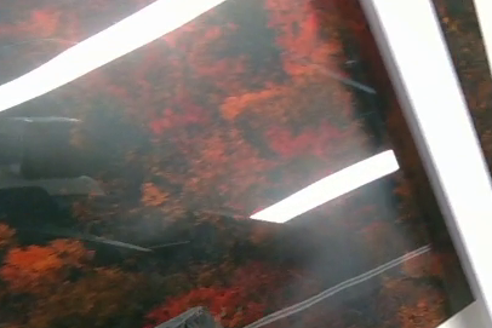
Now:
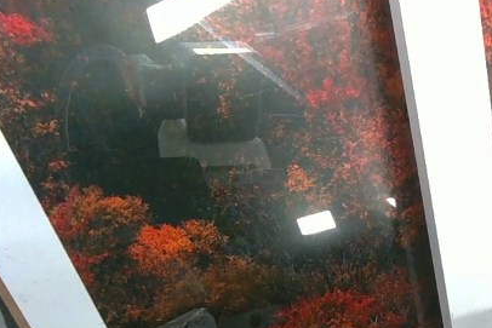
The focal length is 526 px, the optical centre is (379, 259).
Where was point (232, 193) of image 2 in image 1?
[92, 212]
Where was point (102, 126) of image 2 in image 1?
out of view
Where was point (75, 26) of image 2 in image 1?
out of view
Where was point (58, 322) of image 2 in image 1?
out of view
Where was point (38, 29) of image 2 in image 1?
out of view
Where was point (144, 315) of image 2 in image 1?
out of view
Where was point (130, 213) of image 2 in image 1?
out of view
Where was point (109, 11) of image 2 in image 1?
out of view
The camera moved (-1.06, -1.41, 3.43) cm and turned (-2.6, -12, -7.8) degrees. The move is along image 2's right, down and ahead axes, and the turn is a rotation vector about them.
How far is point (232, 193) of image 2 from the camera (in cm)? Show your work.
In image 1: (92, 212)
Lens distortion: small
Without the rotation = (92, 212) rotated by (2.6, 12, 7.8) degrees = (230, 164)
Shift in y = 164 - 193 = -29 px
Pixels from centre = 164 - 259 = -95 px
Depth = (focal length * move down - pixels from centre * move ahead) / shift = (526 * (-1.41) - (-95) * 3.43) / (-29) = (-741.66 - (-325.85)) / (-29) = -415.81 / (-29) = 14.3 cm
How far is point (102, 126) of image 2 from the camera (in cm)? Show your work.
In image 1: out of view, so can't triangulate
Depth ~ 12.9 cm
